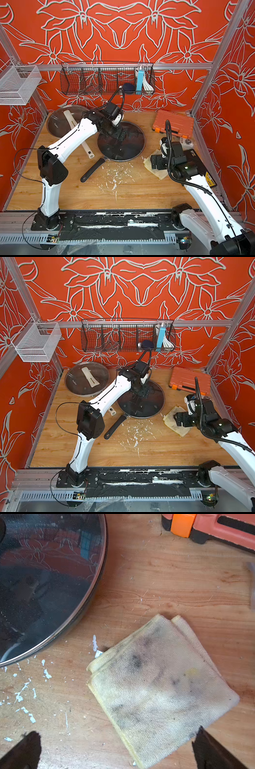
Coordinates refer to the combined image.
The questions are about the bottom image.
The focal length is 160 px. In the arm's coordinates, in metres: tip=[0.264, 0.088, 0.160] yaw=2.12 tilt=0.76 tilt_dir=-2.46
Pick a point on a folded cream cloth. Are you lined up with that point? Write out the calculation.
Folded cream cloth: pixel (160, 691)
Spot straight below the gripper: (130, 715)
Offset right in the image ≈ 0.043 m
Offset up in the image ≈ 0.032 m
Image right, in the arm's axes = (cos(yaw), sin(yaw)) = (cos(2.12), sin(2.12)) = (-0.522, 0.853)
Image up, in the arm's axes = (-sin(yaw), cos(yaw)) = (-0.853, -0.522)
Move = offset right × image right + offset up × image up = 0.043 × (-0.522, 0.853) + 0.032 × (-0.853, -0.522) = (-0.050, 0.020) m
Target = tip + move = (0.264, 0.088) + (-0.050, 0.020) = (0.214, 0.108) m
Distance to move = √((-0.050)² + 0.020²) = 0.054 m
Lined up (within 0.02 m)? 0.054 ≥ 0.02, so no
